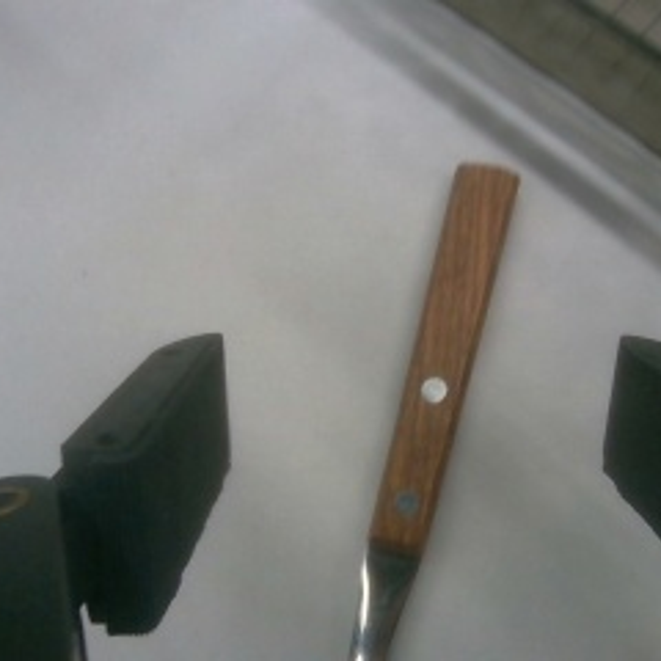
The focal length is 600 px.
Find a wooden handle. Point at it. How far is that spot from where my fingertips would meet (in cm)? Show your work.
Where the fingertips would meet: pixel (410, 365), depth ≈ 11.2 cm
Wooden handle: pixel (447, 323), depth ≈ 14.5 cm
Ahead = object depth − fingertip depth = 14.5 − 11.2 = 3.3 cm
Right of the fingertips ≈ 1.2 cm
Down from the fingertips ≈ -0.8 cm
Distance = √(ahead² + right² + down²) = √(3.3² + 1.2² + (-0.8)²) = 3.6 cm
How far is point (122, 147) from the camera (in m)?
0.180
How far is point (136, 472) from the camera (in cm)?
6.5
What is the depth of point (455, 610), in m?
0.142
